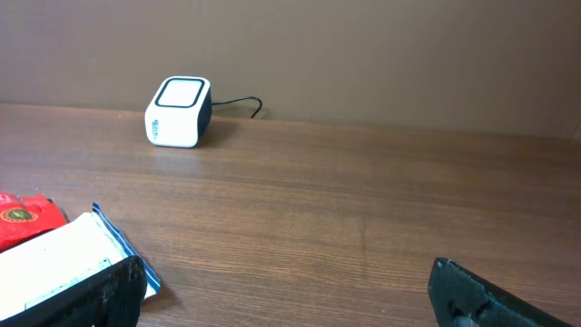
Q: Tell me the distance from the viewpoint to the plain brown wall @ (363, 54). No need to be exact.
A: approximately 55 cm
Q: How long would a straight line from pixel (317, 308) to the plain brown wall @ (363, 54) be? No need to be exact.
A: approximately 45 cm
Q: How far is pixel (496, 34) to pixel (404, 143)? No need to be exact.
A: approximately 24 cm
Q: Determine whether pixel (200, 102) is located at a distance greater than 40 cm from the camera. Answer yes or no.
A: yes
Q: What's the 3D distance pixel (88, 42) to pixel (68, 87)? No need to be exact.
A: approximately 12 cm
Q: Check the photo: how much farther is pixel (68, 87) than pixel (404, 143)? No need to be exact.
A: approximately 10 cm
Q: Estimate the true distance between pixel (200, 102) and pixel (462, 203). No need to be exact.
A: approximately 42 cm
